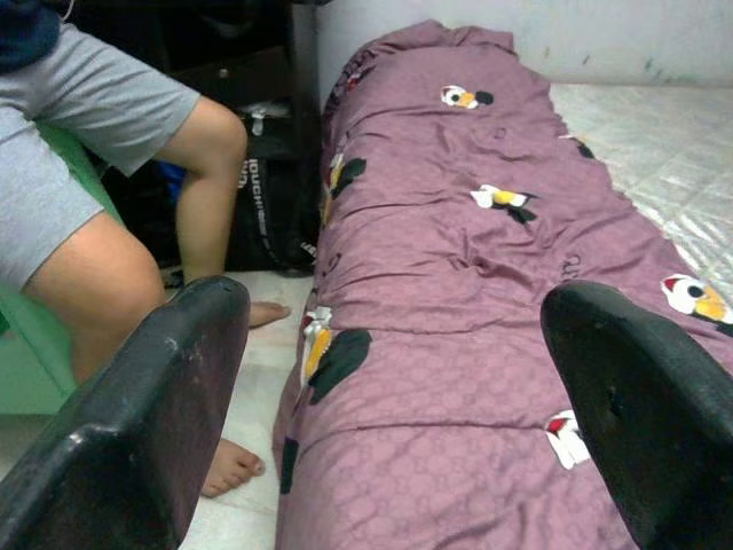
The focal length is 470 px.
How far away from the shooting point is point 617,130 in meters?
1.100

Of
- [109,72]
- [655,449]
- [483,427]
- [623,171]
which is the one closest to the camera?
[655,449]

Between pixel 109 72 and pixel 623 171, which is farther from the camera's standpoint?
pixel 623 171

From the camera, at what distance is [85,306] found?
0.513 meters

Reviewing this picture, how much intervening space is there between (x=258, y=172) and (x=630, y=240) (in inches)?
31.27

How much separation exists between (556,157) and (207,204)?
0.666m

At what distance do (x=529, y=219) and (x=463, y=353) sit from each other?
0.314 m

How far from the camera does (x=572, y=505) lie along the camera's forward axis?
34.5cm

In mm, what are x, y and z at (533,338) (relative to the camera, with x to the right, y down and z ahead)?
(183, 69, 524)

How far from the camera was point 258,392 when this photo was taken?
0.956 metres

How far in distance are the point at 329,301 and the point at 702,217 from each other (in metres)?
0.652

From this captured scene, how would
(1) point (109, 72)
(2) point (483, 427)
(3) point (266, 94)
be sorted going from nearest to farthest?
(2) point (483, 427), (1) point (109, 72), (3) point (266, 94)

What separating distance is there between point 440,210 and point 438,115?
1.281 feet

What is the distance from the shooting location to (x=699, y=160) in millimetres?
964

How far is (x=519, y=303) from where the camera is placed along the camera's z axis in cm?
57.2

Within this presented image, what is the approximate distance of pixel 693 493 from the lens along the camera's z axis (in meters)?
0.061

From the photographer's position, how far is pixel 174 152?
0.816 m

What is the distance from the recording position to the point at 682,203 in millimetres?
823

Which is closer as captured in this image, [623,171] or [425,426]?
[425,426]

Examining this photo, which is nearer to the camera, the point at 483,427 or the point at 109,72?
the point at 483,427

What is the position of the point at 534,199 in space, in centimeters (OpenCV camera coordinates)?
(27.1, -12.7, 77.1)

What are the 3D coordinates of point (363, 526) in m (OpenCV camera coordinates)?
(-0.005, 0.190, 0.356)

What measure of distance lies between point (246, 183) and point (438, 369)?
78.2cm
